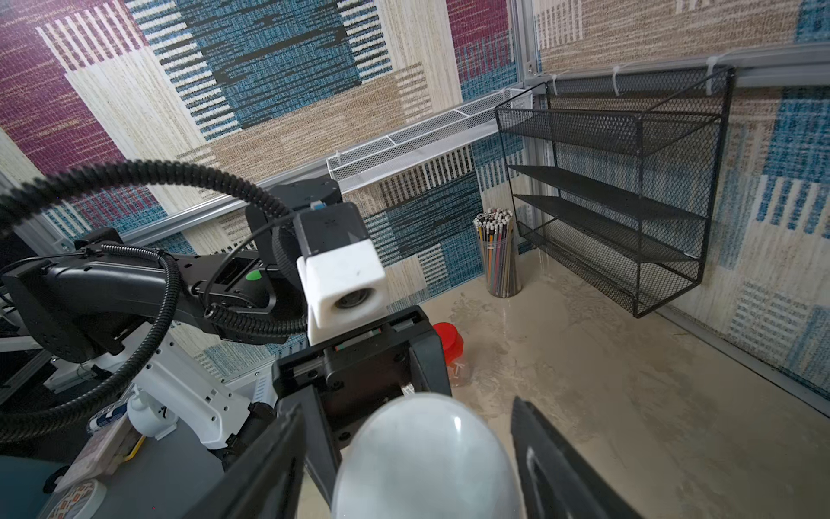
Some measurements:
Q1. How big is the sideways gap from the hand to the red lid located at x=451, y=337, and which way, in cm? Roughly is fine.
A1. right 7

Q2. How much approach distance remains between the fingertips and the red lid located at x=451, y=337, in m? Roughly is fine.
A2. 0.34

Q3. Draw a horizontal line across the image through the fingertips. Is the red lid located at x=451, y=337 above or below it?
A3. above

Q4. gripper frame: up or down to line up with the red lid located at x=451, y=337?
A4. down

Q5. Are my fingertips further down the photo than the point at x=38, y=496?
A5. no

